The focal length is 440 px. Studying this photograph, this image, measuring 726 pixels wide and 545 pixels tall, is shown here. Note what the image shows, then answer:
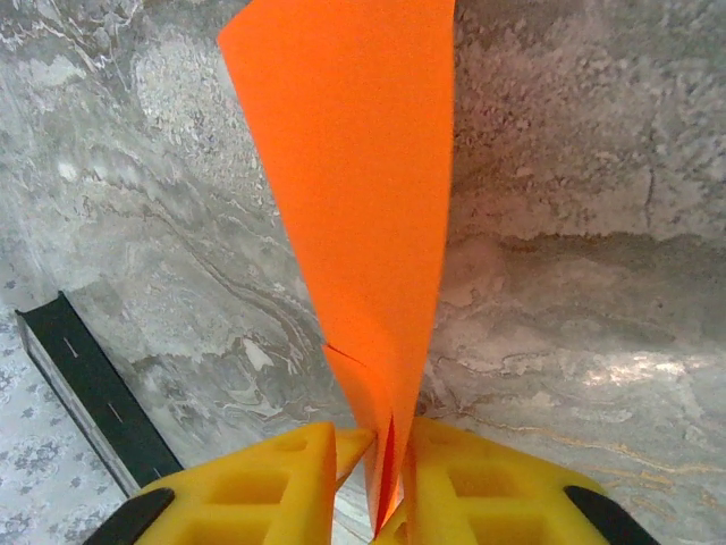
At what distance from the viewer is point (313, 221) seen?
132 mm

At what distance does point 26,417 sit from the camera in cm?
59.5

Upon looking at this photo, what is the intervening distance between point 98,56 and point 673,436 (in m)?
0.233

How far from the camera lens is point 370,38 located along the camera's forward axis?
0.093 meters

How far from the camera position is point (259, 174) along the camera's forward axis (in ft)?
0.481

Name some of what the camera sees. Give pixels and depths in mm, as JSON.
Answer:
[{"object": "folded orange paper", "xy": [363, 170], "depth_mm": 110}]

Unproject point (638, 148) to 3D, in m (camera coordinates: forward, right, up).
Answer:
(0.074, 0.046, 0.021)

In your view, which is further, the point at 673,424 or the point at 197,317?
the point at 197,317

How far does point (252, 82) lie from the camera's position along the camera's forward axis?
12.4 cm

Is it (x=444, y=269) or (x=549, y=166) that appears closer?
(x=549, y=166)

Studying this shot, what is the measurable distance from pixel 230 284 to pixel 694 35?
175mm

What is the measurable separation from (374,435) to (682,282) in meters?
0.094

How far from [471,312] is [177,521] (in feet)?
0.264

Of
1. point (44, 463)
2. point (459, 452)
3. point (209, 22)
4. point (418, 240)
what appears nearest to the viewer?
point (459, 452)

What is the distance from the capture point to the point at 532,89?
81 mm

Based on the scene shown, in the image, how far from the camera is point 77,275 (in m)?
0.382

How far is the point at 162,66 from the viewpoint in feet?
0.507

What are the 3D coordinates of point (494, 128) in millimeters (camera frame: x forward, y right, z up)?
(89, 26, 29)
